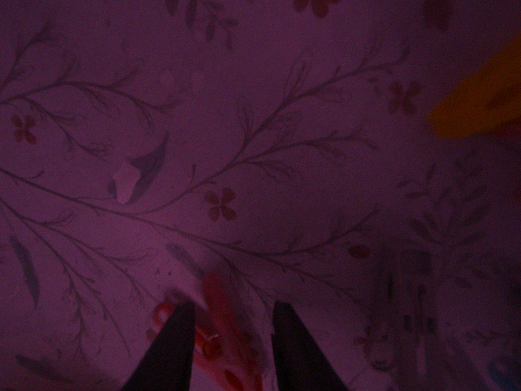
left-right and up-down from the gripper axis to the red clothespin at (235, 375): Right by 0.00 m, then down by 0.03 m.
